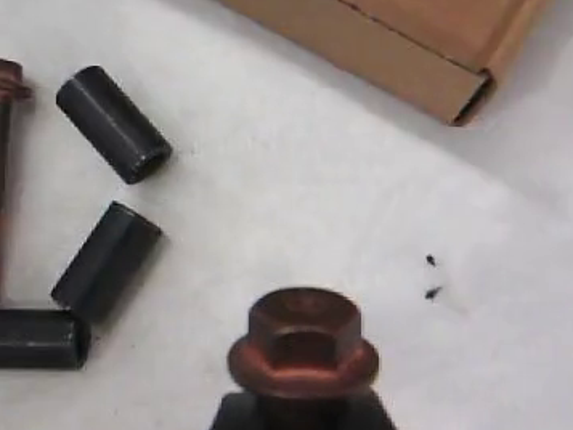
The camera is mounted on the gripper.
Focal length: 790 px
Distance of the spot at pixel 225,222 from camera < 10 cm? Reply YES or NO. -> NO
depth of the spot at pixel 408,114
Answer in centimeters. -> About 22.6 cm.
i need the depth for the spot at pixel 65,262
Answer in centimeters. -> I'd say 22.5 cm.
Check: the spot at pixel 130,2 nearer than 10 cm to camera? Reply YES or NO. -> NO
The spot at pixel 334,356 is how far from the camera in centimeters? -> Close to 9.4 cm.
how far away is the spot at pixel 21,275 from the camera in this shot
Answer in centimeters. -> Estimated at 22.4 cm.
what is distance of the spot at pixel 438,161 to the camera
Answer in centimeters. -> 22.7 cm.
